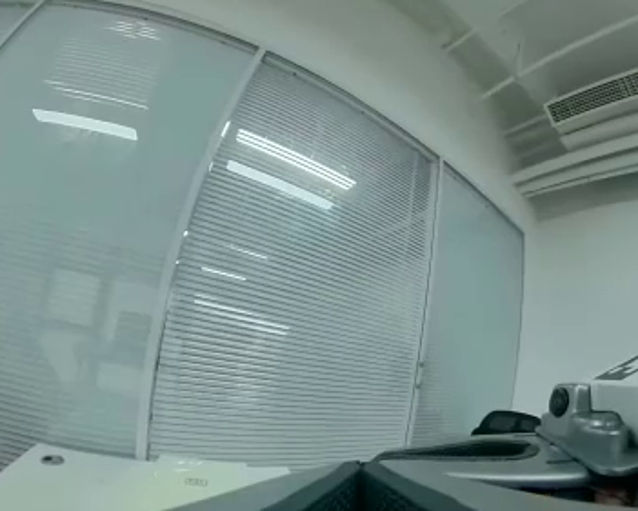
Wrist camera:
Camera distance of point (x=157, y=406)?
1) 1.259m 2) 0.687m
2) 0.687m

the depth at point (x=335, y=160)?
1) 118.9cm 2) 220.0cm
1) 118.9cm

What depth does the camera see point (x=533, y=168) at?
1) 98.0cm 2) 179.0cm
2) 179.0cm

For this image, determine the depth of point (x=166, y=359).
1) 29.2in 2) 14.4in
1) 29.2in

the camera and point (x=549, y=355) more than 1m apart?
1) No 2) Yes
2) Yes

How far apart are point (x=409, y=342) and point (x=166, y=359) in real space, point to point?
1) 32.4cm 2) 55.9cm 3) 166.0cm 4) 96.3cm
4) 96.3cm

